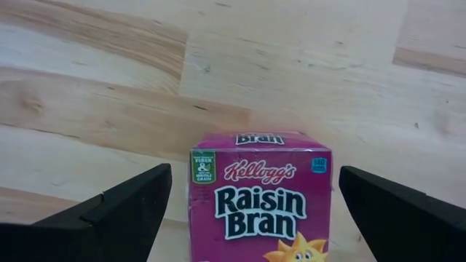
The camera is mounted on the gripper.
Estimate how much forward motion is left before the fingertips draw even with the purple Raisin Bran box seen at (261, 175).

0.8 cm

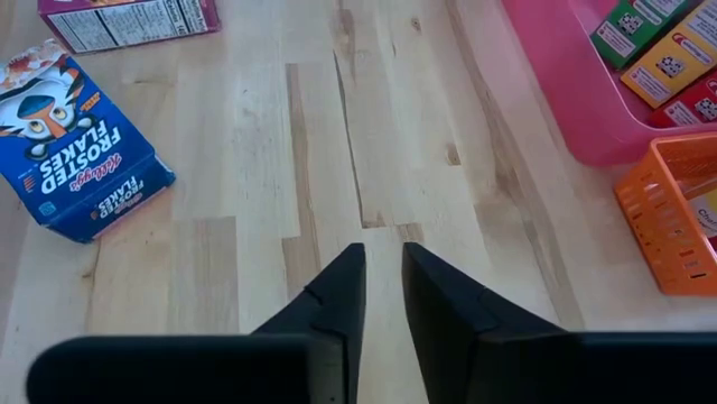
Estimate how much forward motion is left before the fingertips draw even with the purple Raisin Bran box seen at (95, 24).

20.8 cm

